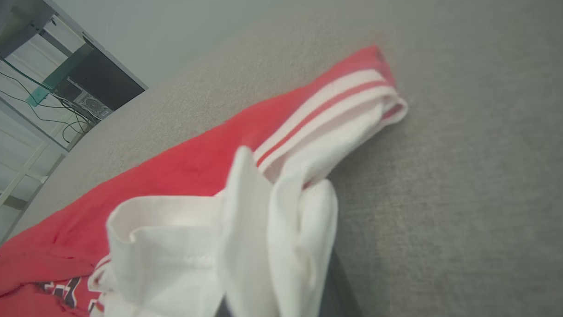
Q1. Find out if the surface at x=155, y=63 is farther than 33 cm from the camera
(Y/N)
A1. Y.

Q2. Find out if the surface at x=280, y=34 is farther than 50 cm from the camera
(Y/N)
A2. N.

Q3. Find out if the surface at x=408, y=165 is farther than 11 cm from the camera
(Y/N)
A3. N.

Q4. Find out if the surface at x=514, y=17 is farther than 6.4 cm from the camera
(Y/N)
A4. Y.

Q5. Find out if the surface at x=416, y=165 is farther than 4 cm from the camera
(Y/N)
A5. Y.

